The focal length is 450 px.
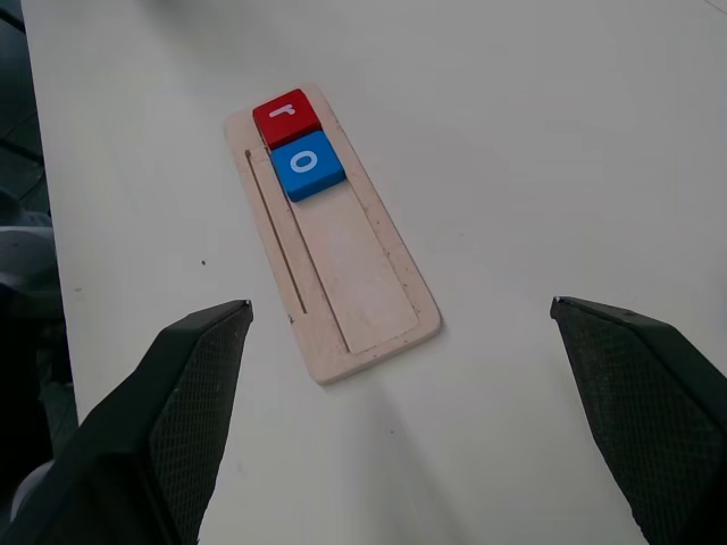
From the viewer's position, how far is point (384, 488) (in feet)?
0.62

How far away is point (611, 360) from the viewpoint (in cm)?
8.1

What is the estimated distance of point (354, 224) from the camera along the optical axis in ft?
0.80

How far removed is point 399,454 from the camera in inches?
7.66

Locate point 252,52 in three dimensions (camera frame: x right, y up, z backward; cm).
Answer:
(-7.5, 15.9, -32.0)

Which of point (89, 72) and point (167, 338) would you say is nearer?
point (167, 338)

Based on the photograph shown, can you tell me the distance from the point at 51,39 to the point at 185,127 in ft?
0.61

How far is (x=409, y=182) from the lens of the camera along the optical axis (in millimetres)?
253

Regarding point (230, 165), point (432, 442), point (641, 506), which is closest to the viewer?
point (641, 506)

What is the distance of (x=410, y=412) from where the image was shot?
0.20 m

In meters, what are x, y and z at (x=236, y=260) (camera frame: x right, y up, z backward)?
(-0.066, 0.007, -0.246)

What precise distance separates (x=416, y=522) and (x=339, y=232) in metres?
0.14

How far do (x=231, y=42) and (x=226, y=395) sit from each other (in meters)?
0.32

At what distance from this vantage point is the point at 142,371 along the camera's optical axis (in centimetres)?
6.8

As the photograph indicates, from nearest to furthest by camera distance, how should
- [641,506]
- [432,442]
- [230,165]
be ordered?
[641,506] < [432,442] < [230,165]

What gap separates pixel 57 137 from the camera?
317 millimetres

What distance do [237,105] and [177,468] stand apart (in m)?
0.28

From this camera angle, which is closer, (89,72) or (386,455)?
(386,455)

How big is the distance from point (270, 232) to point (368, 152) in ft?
0.25

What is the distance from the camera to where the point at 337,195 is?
0.25 meters

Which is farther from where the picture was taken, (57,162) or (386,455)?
(57,162)

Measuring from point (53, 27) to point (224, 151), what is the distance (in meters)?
0.24

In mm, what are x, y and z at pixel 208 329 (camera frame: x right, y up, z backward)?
(-26, -10, -78)
